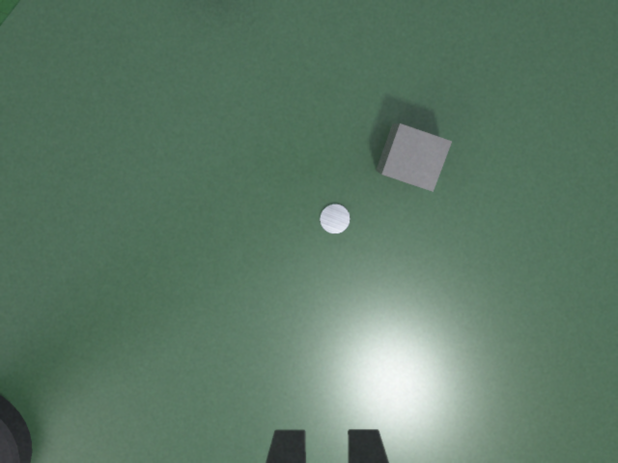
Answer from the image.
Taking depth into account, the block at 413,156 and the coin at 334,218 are 66 millimetres apart.
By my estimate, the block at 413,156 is 325 millimetres from the camera.
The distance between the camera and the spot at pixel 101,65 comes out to 345 millimetres.
